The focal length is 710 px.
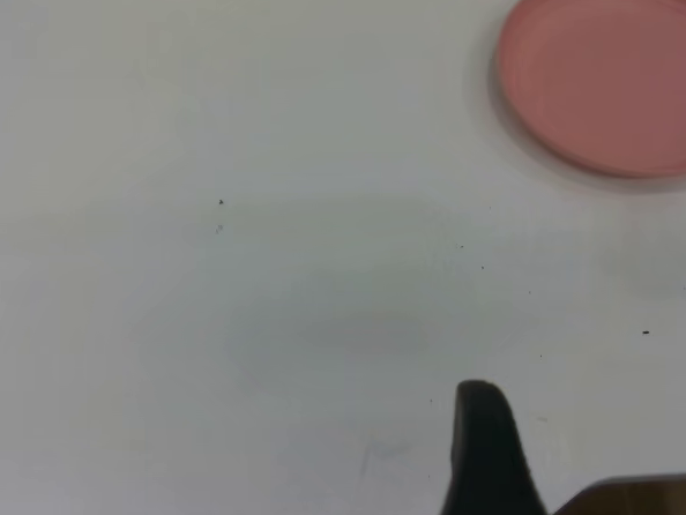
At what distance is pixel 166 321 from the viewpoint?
0.456m

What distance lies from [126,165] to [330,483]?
27.0 centimetres

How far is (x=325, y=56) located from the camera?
0.556m

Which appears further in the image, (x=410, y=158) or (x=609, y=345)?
(x=410, y=158)

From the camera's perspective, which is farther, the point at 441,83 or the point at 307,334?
the point at 441,83

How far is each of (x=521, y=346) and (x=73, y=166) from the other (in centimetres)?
33.8

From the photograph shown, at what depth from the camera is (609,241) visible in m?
0.467

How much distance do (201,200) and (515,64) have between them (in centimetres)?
25.1

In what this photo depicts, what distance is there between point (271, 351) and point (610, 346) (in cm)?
20.8

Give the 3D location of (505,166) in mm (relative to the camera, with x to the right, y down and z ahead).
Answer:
(114, -64, 499)

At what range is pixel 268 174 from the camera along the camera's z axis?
506 mm

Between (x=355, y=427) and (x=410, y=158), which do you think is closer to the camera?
(x=355, y=427)

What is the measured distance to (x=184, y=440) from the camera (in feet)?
1.373

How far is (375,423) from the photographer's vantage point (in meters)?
0.418

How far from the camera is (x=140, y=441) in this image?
1.377 feet

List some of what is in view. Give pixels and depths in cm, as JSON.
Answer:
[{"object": "pink plate", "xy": [616, 77], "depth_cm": 52.9}]

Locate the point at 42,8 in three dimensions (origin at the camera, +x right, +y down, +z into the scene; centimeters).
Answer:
(-24.6, -20.4, 59.3)

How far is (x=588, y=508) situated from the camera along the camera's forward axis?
0.388 m
